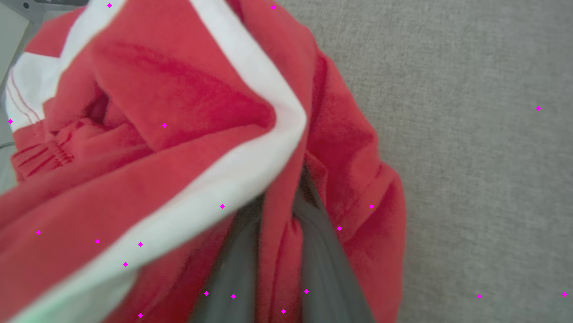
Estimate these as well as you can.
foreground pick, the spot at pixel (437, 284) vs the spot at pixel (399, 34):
spot at pixel (437, 284)
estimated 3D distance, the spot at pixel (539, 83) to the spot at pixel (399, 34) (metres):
0.06
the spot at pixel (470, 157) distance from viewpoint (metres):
0.10
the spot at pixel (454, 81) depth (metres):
0.10
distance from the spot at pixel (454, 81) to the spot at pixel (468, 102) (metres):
0.01
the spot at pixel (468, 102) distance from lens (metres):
0.10
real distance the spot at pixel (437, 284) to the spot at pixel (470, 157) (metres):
0.05
